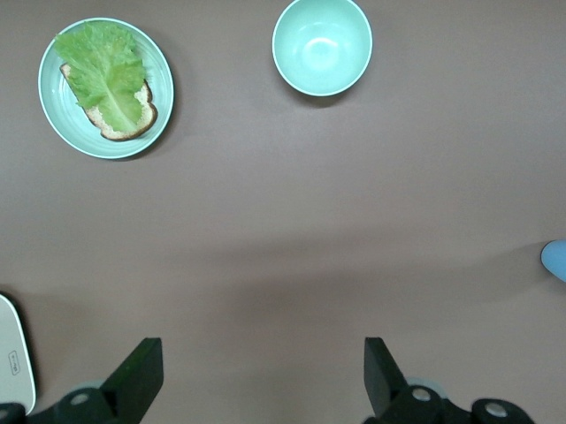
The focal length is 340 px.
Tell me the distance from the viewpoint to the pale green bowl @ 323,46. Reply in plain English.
The pale green bowl @ 323,46 lies at roughly 0.496 metres from the camera.
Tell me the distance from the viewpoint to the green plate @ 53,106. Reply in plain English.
The green plate @ 53,106 lies at roughly 0.510 metres from the camera.
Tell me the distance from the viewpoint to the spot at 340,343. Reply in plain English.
The spot at 340,343 lies at roughly 0.576 metres from the camera.
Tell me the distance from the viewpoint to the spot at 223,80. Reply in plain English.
The spot at 223,80 lies at roughly 0.516 metres from the camera.
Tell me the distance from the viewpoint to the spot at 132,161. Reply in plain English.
The spot at 132,161 lies at roughly 0.535 metres from the camera.
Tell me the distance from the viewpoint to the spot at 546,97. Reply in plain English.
The spot at 546,97 lies at roughly 0.513 metres from the camera.
